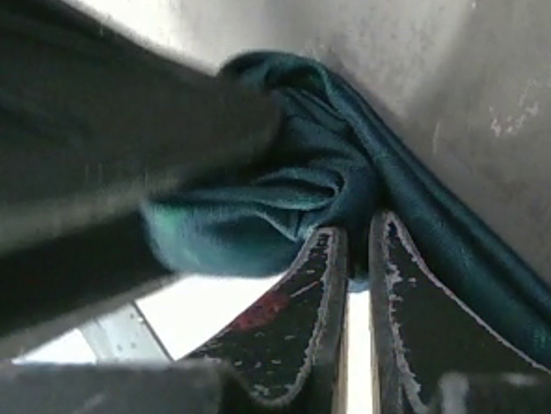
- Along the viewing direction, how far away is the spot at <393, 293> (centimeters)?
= 10.0
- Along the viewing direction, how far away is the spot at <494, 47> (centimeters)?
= 10.9
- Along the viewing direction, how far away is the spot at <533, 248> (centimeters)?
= 12.1
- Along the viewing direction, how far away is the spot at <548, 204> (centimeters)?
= 11.4
